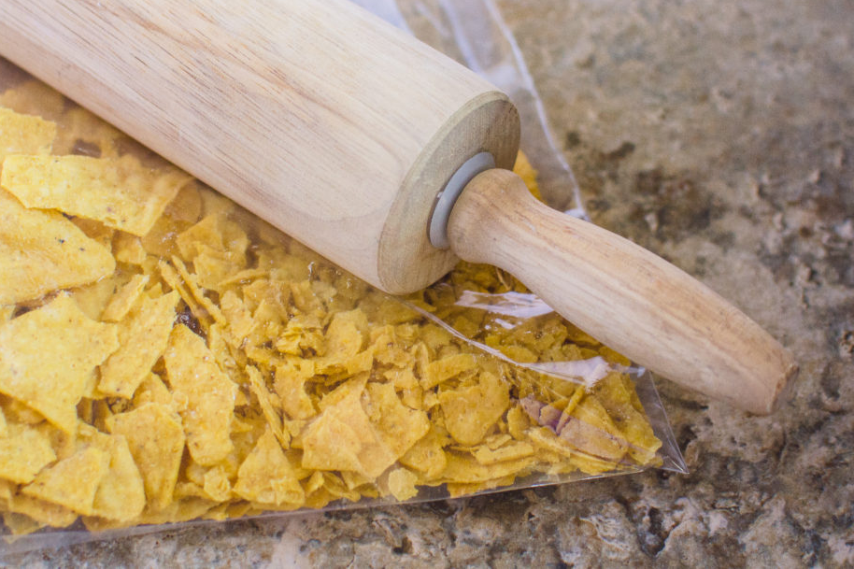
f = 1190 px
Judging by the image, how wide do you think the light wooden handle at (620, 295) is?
about 2.2 cm
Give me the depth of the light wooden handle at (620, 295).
about 27.0 cm
